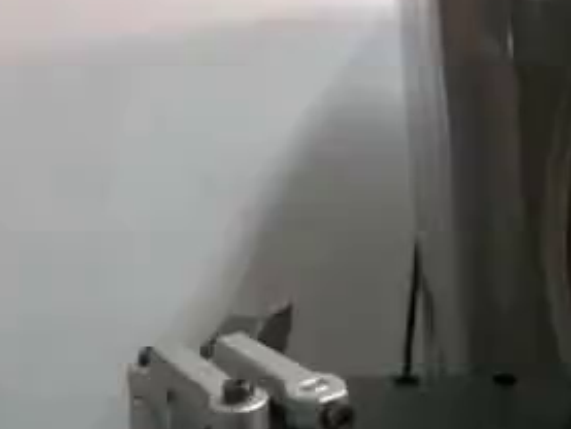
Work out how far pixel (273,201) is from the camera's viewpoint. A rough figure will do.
Roughly 4ft from the viewpoint.
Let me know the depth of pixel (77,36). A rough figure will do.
4ft.
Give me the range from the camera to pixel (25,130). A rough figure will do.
Its depth is about 4ft.
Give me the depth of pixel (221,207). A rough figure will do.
About 4ft.
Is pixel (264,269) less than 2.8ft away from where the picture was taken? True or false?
False.
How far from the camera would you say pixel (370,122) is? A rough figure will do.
About 4ft.
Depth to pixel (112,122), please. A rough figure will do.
4ft or so.
